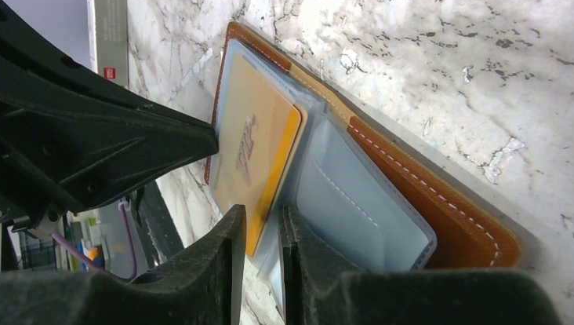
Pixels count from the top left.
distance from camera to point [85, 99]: 15.4 cm
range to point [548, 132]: 7.4 cm
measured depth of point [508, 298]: 3.2 cm
